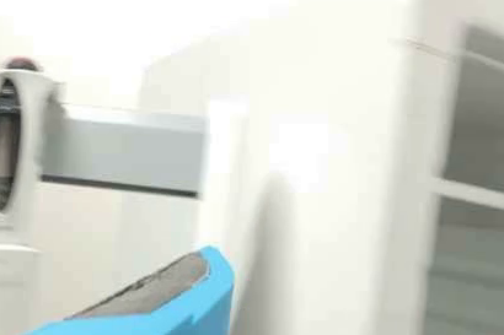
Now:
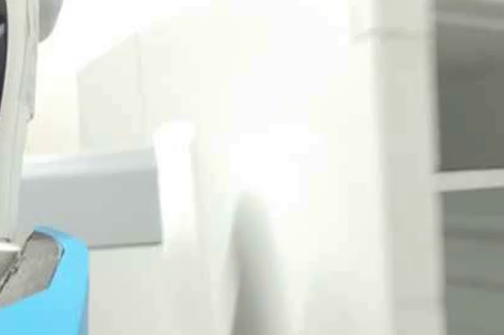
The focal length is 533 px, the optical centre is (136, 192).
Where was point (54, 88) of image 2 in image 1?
[109, 97]
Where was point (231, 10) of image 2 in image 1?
[294, 19]
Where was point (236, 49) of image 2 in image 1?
[292, 52]
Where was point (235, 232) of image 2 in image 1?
[260, 208]
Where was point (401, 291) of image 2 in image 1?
[393, 257]
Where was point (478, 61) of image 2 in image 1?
out of view
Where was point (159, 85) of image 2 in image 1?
[217, 80]
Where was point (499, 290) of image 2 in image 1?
out of view
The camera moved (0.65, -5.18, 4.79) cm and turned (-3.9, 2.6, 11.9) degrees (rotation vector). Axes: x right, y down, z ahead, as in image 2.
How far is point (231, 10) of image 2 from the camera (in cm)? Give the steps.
Same point in image 1: (294, 19)
Lens distortion: small
With the camera's turn undone = (294, 19) rotated by (3.9, -2.6, -11.9) degrees = (229, -47)
Disparity in y = -47 - 10 = -57 px
Pixels from centre = -47 - 192 = -239 px
Depth = (focal length * move down - pixels from centre * move ahead) / disparity = (533 * (-5.18) - (-239) * 4.79) / (-57) = (-2760.94 - (-1144.81)) / (-57) = -1616.13 / (-57) = 28.4 cm
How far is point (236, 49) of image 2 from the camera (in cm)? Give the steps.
Same point in image 1: (292, 52)
Lens distortion: small
With the camera's turn undone = (292, 52) rotated by (3.9, -2.6, -11.9) degrees = (233, -13)
Disparity in y = -13 - 49 = -62 px
Pixels from centre = -13 - 192 = -205 px
Depth = (focal length * move down - pixels from centre * move ahead) / disparity = (533 * (-5.18) - (-205) * 4.79) / (-62) = (-2760.94 - (-981.95)) / (-62) = -1778.99 / (-62) = 28.7 cm
